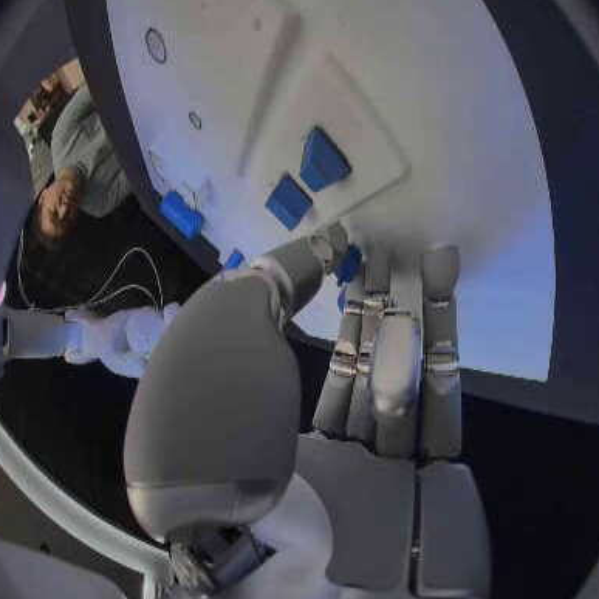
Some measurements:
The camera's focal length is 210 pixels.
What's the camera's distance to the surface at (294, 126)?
3.6 in

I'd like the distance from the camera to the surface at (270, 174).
5.2 in

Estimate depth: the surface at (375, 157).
3.2 in

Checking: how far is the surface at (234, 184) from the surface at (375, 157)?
5.1 in

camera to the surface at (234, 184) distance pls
6.7 in

